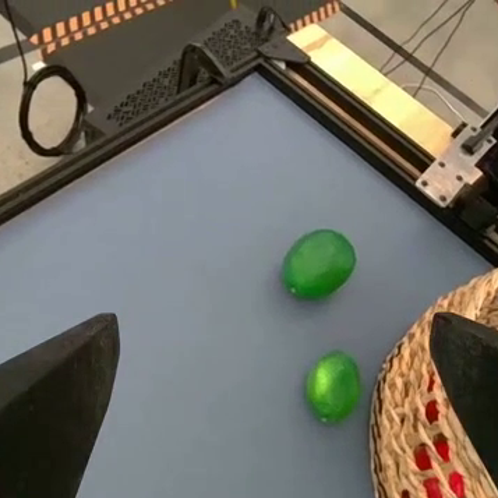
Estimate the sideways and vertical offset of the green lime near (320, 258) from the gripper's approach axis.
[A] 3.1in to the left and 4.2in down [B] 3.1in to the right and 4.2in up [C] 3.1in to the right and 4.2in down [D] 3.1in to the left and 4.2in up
C
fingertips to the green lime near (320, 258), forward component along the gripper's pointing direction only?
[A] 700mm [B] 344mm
B
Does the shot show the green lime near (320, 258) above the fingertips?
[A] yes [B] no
A
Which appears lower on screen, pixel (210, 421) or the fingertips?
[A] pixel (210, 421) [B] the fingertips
A
